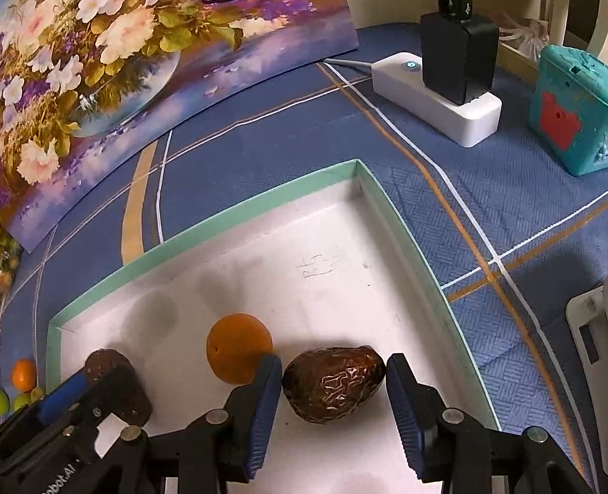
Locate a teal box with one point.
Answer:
(581, 109)

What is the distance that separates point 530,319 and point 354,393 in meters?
0.104

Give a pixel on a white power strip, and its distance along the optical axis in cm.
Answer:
(437, 92), 18.3 cm

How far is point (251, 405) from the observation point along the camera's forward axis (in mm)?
77

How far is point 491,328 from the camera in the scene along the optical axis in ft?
0.408

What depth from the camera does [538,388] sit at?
10.1 centimetres

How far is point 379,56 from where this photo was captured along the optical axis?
28.3 centimetres

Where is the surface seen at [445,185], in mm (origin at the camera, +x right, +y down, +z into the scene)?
(88, -41, 168)

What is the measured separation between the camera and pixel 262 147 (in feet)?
0.779

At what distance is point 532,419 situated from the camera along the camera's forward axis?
3.69 inches

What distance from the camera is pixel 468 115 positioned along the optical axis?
0.170m

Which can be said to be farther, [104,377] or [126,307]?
[126,307]

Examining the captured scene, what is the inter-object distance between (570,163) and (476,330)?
15.8 cm

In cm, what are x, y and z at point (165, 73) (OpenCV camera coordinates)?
(-16.1, -20.4, 26.9)

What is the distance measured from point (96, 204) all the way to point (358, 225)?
31.9 cm

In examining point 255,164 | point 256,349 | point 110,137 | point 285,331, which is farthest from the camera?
point 110,137

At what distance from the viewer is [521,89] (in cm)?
21.1

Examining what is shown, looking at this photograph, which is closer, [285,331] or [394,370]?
[394,370]

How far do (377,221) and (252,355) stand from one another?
100 millimetres
